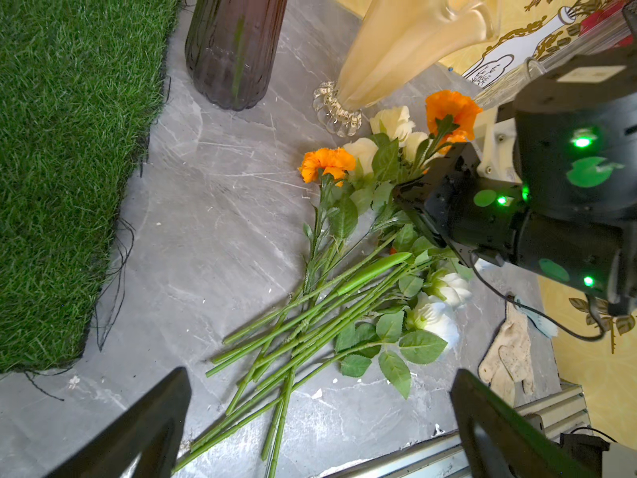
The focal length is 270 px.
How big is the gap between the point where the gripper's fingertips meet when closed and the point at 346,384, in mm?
280

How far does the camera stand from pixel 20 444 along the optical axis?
0.205m

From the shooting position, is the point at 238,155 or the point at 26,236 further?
the point at 238,155

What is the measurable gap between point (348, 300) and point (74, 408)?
11.28 inches

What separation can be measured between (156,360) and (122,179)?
0.549 feet

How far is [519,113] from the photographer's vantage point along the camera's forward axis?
13.9 centimetres

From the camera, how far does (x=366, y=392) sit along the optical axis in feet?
1.164

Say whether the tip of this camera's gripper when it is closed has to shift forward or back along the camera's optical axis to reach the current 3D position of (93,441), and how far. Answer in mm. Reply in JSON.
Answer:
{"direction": "back", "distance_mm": 29}

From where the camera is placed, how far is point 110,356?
24.0 cm

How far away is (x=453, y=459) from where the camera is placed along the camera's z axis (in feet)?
1.303

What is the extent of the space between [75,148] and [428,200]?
32.4 centimetres

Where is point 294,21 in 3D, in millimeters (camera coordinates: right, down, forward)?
(-41, -344, 442)

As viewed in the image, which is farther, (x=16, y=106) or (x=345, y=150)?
(x=345, y=150)

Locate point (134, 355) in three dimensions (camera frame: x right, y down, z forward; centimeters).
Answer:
(-17.1, 10.1, 24.8)

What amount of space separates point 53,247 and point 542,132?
0.354 meters

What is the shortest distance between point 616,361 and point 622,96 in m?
0.756

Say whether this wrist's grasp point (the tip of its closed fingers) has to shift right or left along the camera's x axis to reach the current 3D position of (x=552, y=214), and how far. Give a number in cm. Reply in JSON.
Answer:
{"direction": "right", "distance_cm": 13.6}

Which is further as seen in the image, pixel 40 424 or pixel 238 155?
pixel 238 155

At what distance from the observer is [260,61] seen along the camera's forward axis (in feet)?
0.967

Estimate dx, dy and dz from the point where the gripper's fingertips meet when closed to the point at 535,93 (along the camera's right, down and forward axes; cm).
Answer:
(11.0, -11.7, 3.7)

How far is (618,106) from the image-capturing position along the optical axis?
0.108 metres

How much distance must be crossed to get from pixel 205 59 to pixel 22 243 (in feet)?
0.769

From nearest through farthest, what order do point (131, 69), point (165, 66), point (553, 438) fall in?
point (131, 69) < point (165, 66) < point (553, 438)

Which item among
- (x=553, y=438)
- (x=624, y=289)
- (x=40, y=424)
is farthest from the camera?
(x=553, y=438)

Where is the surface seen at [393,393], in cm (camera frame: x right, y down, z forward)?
(10.4, 20.0, 37.5)

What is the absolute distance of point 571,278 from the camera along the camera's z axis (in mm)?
159

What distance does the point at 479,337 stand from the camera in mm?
490
